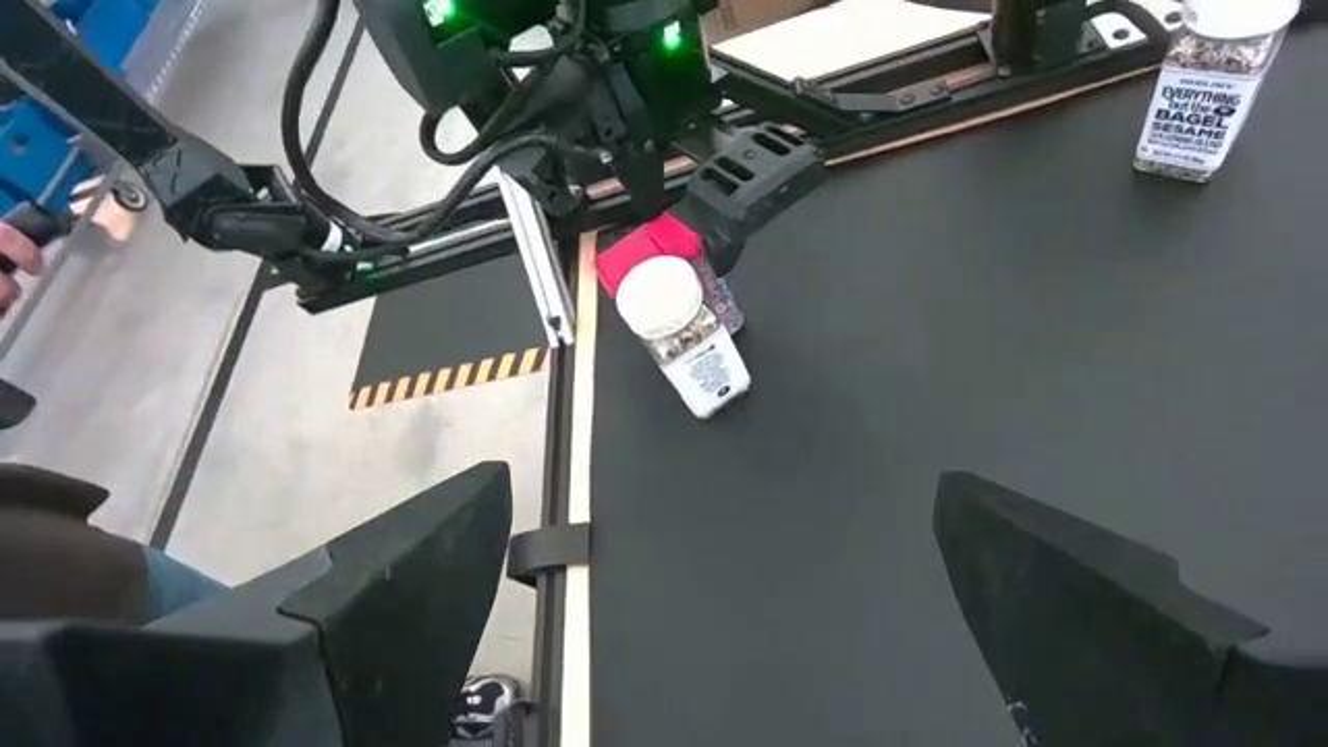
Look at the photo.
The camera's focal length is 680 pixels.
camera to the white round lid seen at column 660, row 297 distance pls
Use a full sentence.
The estimated depth of the white round lid seen at column 660, row 297 from the camera is 0.354 m.
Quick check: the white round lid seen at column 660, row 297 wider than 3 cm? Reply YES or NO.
YES.
